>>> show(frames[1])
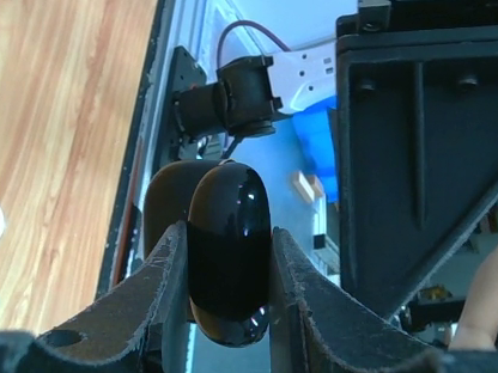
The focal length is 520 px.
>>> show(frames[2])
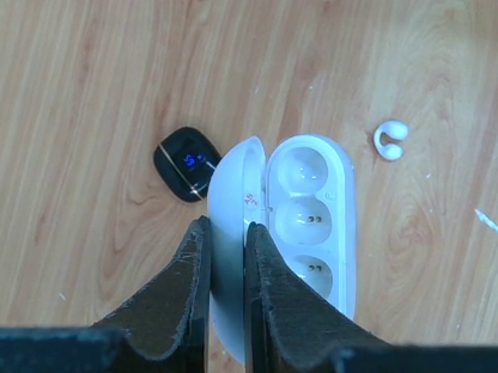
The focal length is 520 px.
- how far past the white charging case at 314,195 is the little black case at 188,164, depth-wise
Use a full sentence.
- The distance from the camera to the little black case at 188,164 exceeds that to the white charging case at 314,195 by 228 mm.
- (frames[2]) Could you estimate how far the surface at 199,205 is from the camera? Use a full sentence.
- The surface at 199,205 has a depth from the camera of 396 mm.
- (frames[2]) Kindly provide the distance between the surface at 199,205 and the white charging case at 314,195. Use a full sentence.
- From the surface at 199,205 to the white charging case at 314,195 it is 253 mm.
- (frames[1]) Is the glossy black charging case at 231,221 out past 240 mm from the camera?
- no
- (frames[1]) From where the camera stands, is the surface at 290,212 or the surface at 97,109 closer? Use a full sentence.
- The nearer to the camera, of the surface at 290,212 and the surface at 97,109, is the surface at 97,109.
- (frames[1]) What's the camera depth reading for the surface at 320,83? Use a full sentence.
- The image puts the surface at 320,83 at a depth of 545 mm.
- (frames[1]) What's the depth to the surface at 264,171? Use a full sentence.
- The depth of the surface at 264,171 is 869 mm.
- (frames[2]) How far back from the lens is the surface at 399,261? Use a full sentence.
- The image puts the surface at 399,261 at a depth of 374 mm.
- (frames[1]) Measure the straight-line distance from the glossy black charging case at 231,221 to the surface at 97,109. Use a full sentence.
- Measured point to point, the glossy black charging case at 231,221 and the surface at 97,109 are 428 mm apart.
